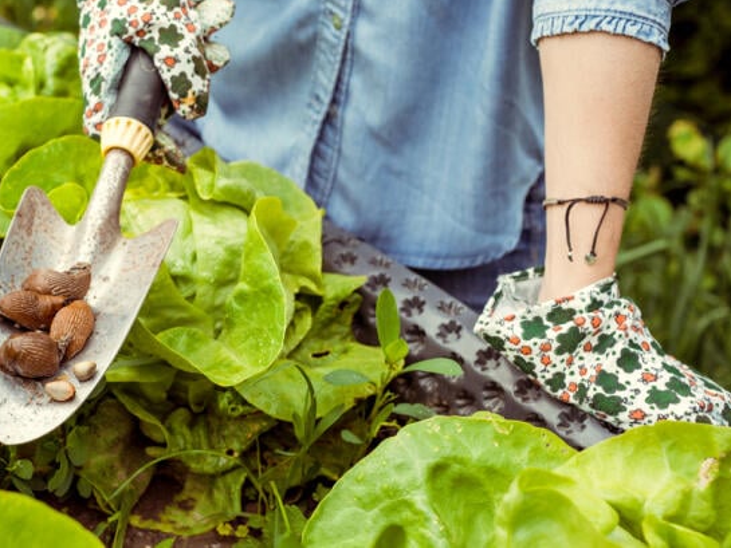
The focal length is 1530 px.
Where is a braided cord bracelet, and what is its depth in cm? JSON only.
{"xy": [597, 227], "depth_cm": 83.5}
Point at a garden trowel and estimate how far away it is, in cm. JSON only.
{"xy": [77, 247], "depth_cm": 83.7}
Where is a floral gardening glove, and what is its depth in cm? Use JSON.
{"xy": [600, 355], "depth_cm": 81.5}
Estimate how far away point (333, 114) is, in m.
1.09
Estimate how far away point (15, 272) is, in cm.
81.9
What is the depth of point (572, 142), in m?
0.85
